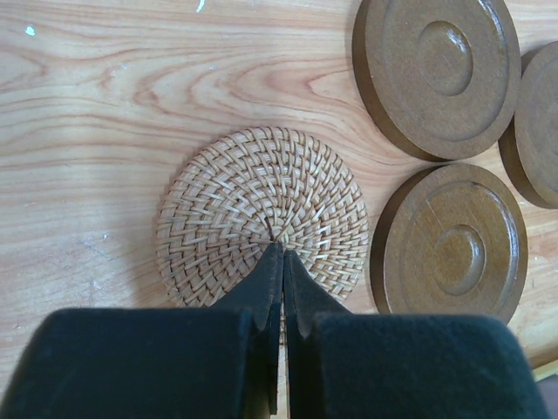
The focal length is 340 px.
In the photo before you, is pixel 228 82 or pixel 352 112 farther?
pixel 352 112

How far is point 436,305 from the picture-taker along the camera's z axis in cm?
18.5

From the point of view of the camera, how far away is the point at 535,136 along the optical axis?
0.696ft

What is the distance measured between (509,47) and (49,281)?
0.263m

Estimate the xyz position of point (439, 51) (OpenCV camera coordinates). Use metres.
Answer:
(0.083, -0.086, 0.180)

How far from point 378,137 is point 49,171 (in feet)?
0.487

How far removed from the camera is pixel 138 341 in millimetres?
32

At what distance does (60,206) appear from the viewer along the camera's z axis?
4.96 inches

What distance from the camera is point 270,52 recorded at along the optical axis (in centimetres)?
15.5

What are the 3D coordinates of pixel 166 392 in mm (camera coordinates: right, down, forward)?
(-10, 15, 29)

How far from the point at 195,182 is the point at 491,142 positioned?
164mm

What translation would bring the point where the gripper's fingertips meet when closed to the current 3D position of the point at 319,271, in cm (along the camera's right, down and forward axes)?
(1.7, 0.9, 1.0)

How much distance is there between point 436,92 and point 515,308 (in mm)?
138

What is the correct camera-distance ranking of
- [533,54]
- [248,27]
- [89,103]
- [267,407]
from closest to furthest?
[267,407], [89,103], [248,27], [533,54]

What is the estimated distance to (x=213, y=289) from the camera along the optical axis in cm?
14.0

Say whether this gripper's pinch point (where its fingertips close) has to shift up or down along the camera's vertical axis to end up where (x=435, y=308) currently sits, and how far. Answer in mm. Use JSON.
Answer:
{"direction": "down", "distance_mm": 34}

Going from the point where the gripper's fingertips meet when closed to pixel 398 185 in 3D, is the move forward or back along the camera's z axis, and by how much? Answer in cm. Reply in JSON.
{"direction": "forward", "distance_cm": 3.4}

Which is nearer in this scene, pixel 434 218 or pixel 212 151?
pixel 212 151

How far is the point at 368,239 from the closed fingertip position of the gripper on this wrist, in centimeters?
5.2

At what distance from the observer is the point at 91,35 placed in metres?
0.127

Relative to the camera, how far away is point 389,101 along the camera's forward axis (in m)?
0.166

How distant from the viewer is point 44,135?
12.3cm

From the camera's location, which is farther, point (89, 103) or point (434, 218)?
point (434, 218)

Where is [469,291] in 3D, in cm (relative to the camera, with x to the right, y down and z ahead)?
(10.7, 4.6, 19.4)

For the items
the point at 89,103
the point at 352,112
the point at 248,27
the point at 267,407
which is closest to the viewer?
the point at 267,407

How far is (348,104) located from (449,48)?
0.069m
